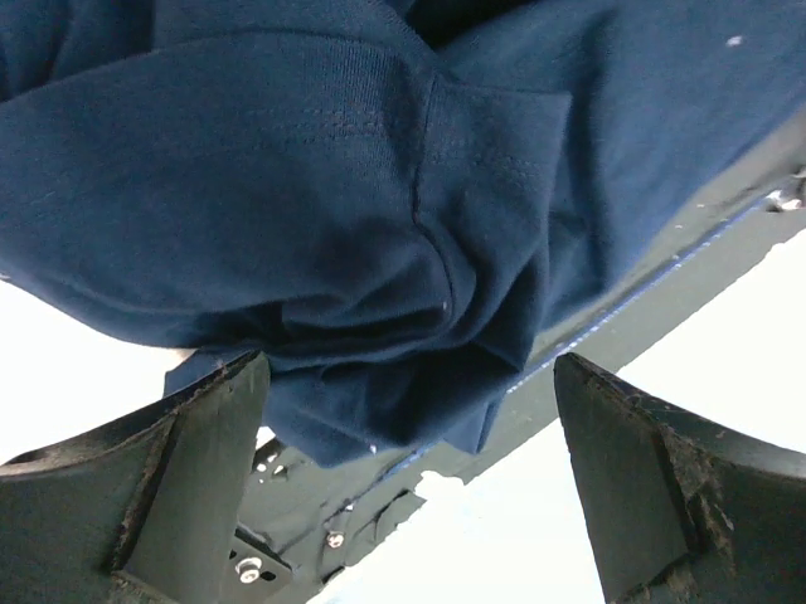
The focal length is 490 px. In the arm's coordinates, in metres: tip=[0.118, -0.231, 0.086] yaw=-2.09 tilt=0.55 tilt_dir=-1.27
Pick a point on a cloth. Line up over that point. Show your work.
Cloth: at (368, 191)
Where the gripper would land: (405, 355)
Error right in the image: about -0.011 m
Error up in the image: about 0.054 m
Image right, in the arm's axes = (cos(yaw), sin(yaw)) = (cos(-2.09), sin(-2.09)) = (-0.496, -0.868)
Image up, in the arm's axes = (-sin(yaw), cos(yaw)) = (0.868, -0.496)
Move = error right * image right + error up * image up = -0.011 * (-0.496, -0.868) + 0.054 * (0.868, -0.496) = (0.052, -0.017) m
Goal = tip + move = (0.118, -0.231) + (0.052, -0.017) = (0.170, -0.248) m
Length of the move = sqrt(0.052^2 + (-0.017)^2) = 0.055 m
Lined up before the move (within 0.02 m)? 0.055 >= 0.02, so no
